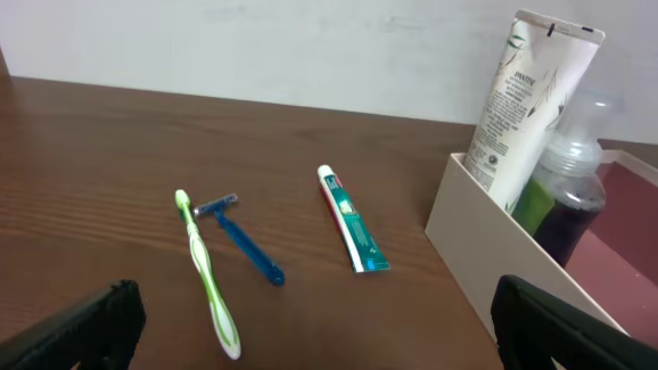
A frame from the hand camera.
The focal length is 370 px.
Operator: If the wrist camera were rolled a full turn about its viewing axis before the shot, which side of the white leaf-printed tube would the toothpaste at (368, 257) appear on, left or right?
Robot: Left
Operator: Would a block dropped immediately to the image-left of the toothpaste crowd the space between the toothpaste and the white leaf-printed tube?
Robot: No
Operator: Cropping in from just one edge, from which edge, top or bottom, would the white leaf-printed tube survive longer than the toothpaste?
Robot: Bottom
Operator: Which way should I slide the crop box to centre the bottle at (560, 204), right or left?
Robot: Right
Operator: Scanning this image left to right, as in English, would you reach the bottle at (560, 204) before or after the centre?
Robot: After
